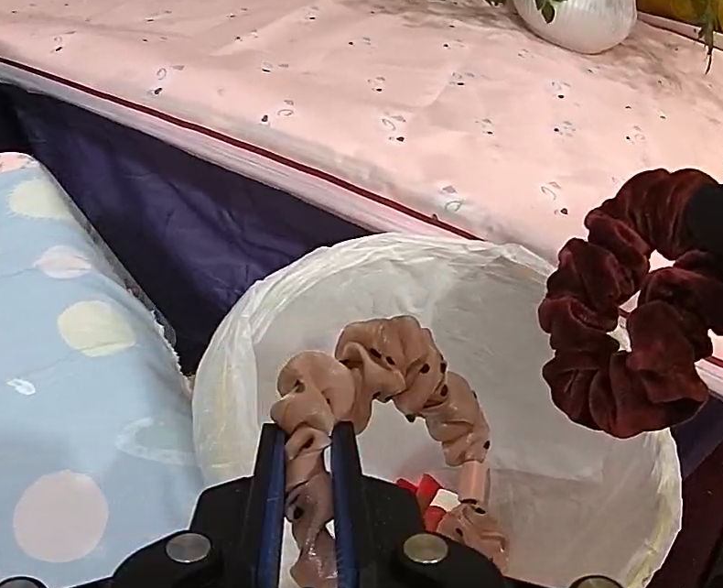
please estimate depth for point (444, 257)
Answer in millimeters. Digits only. 349
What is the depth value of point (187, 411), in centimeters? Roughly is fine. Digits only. 28
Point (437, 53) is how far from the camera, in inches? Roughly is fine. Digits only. 21
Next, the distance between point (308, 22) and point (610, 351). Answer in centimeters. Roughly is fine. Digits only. 51
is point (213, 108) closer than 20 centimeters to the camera No.
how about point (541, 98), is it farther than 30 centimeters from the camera Yes.
